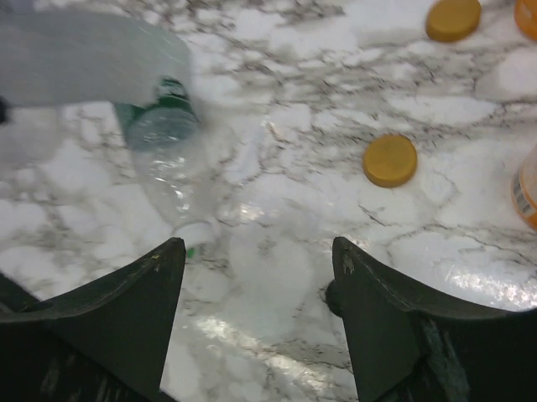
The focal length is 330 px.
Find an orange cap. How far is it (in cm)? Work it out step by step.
Pixel: (390, 160)
Opposite edges: (362, 160), (417, 160)
Size in the image = 417 - 362 = 55 px
True size: about 3.9 cm
Distance from the camera = focal length * true size / size in the image = 330 * 3.9 / 55 = 23.4 cm
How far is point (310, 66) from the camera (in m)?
0.310
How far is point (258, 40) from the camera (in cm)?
34.3
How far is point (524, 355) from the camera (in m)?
0.042
